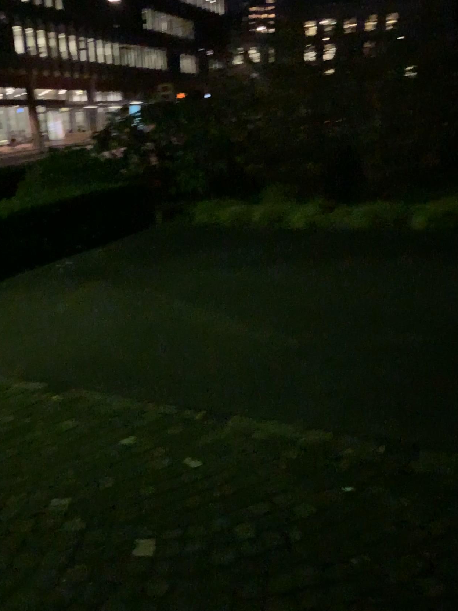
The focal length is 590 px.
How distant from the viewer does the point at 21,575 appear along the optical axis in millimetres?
2044

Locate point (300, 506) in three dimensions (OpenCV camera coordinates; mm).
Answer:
(284, 806, 2333)

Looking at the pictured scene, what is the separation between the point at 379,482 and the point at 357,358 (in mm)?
1388

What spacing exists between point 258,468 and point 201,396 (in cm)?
83

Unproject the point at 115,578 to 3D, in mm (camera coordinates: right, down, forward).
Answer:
(-391, 940, 2006)

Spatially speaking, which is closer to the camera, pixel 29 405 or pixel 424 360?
pixel 29 405

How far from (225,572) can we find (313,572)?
0.30 meters

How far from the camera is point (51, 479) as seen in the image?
260 cm

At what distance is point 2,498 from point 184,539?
857mm

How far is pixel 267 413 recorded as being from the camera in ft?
10.3

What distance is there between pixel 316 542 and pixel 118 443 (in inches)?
46.0

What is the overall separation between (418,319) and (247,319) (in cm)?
131

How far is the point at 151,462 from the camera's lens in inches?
107

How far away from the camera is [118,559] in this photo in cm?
210

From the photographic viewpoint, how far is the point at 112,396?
342 cm

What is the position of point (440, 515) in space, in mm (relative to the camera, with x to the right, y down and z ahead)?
(812, 806, 2240)

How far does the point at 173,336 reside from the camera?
4393 millimetres

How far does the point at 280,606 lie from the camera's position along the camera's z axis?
184 centimetres

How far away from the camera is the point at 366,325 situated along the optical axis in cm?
438
